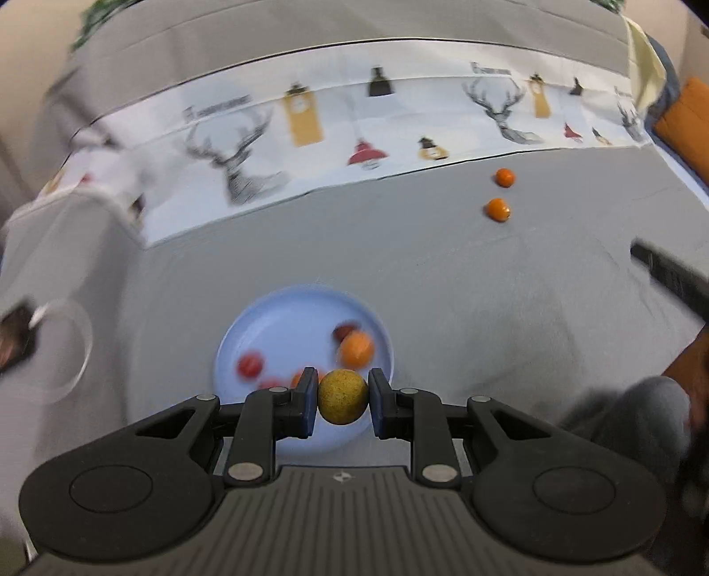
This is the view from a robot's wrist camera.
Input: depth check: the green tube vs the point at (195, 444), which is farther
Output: can't see any green tube
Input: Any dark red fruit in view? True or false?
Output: true
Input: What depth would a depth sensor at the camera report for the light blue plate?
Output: 39.3 cm
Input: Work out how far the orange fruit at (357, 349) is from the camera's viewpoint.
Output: 34.7 cm
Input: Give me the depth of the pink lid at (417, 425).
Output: no pink lid in view
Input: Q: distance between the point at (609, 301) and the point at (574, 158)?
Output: 43.6 cm
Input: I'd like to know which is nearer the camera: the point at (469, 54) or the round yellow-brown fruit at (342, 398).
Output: the round yellow-brown fruit at (342, 398)
